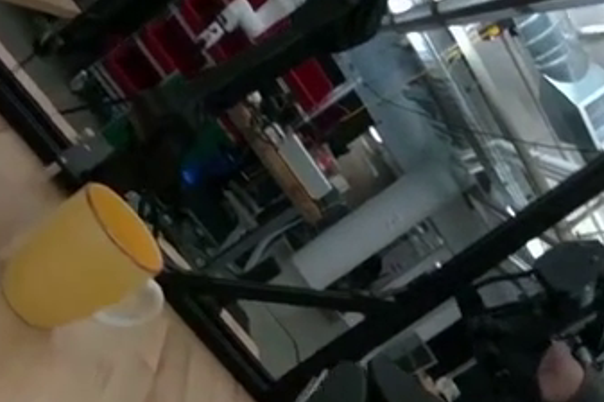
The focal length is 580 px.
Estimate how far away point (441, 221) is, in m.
4.869
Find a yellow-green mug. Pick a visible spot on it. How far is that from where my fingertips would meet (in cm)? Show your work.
Where the fingertips would meet: at (367, 390), depth ≈ 11.0 cm
Yellow-green mug: at (85, 266), depth ≈ 43.3 cm
Ahead = object depth - fingertip depth = 43.3 - 11.0 = 32.3 cm
Right of the fingertips ≈ -18.1 cm
Down from the fingertips ≈ -3.6 cm
Straight-line distance = √(ahead² + right² + down²) = √(32.3² + (-18.1)² + (-3.6)²) = 37.2 cm
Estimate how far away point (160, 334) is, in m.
0.673
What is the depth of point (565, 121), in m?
3.833
